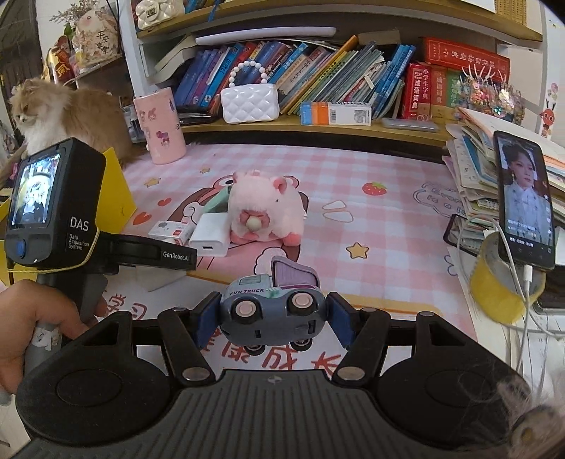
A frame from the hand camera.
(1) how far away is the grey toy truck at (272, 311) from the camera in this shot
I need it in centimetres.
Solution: Around 11.8 centimetres.
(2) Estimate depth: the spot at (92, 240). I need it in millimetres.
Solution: Somewhere near 139 millimetres.
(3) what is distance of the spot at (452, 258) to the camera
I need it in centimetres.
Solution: The depth is 25.5 centimetres.
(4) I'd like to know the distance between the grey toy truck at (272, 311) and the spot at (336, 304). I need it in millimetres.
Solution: They're about 29 millimetres apart.
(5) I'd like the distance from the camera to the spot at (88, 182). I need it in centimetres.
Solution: Its depth is about 13.0 centimetres.
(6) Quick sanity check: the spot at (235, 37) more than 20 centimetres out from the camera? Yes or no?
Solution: yes
